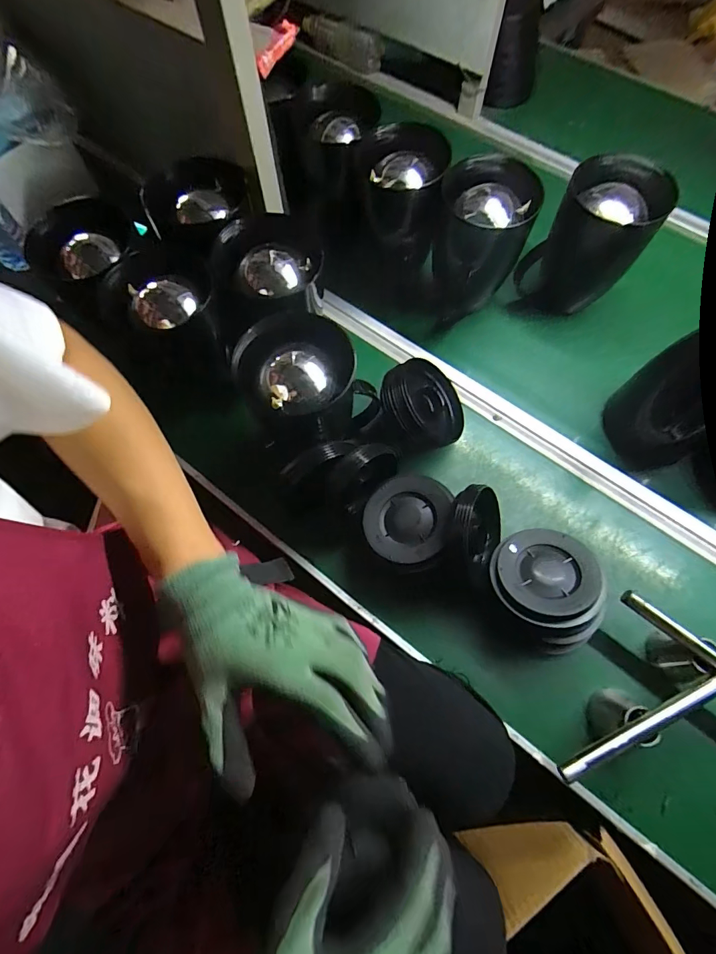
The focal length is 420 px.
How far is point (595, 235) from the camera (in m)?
0.558
